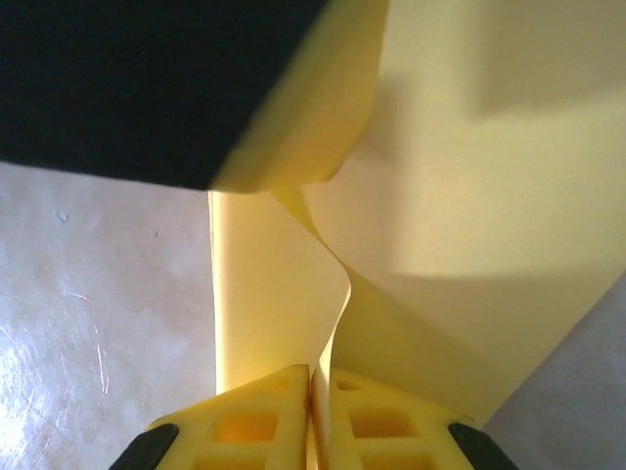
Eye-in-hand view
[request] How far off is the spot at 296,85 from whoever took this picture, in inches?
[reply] I'd estimate 1.8 in.
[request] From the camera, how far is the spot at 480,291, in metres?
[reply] Its depth is about 0.083 m.
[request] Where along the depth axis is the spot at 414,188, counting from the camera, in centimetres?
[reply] The camera is 9.1 cm from the spot at 414,188.
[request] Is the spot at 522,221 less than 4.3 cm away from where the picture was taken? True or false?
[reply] False
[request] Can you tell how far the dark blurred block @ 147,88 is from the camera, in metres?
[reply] Close to 0.037 m.
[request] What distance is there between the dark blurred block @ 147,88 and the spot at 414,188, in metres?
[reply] Close to 0.067 m.
